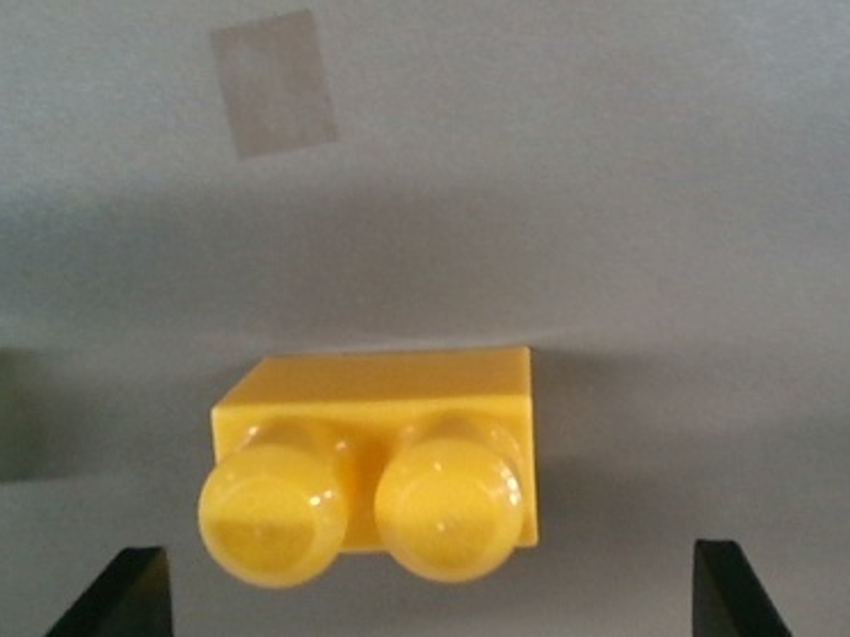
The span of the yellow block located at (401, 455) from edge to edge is 5.9 cm.
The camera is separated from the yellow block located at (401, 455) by 15.7 cm.
